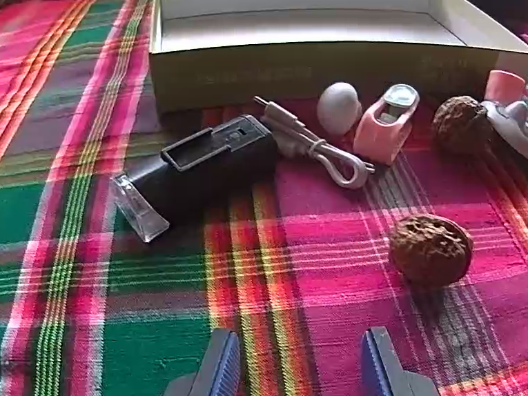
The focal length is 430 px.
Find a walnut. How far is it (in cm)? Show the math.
Position in the image: (430, 250)
Edges: (389, 252), (472, 252)
Size in the image = 472 - 389 = 83 px
Physical size ≈ 2.8 cm
Depth = focal length × physical size / size in the image = 430 × 2.8 / 83 = 14.5 cm
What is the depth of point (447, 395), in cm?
12.1
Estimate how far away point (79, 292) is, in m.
0.136
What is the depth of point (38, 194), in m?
0.167
